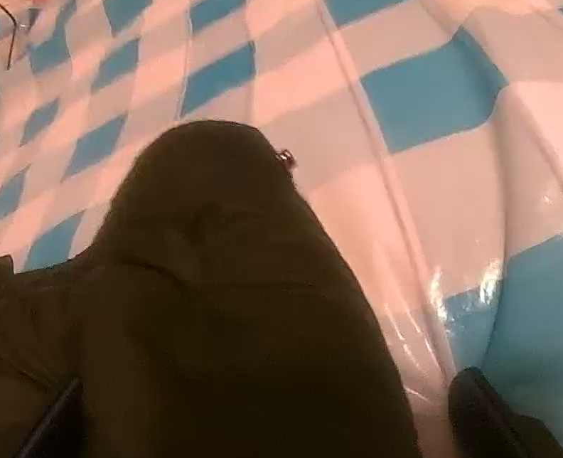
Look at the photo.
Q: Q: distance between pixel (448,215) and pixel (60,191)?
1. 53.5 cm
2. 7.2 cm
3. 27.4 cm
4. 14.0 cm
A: 3
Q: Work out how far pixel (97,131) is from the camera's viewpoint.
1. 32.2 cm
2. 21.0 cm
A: 1
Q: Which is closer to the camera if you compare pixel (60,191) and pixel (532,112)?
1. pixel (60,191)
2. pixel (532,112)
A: 2
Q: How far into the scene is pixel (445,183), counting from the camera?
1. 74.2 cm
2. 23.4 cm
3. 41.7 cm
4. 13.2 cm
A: 4
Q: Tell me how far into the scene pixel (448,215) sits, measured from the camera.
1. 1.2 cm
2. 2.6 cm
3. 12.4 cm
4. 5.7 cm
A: 3
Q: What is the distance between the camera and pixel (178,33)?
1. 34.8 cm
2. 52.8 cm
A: 1
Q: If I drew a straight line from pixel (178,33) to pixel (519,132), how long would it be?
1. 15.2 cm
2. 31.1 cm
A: 2
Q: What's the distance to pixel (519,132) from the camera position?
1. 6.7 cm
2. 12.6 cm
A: 2
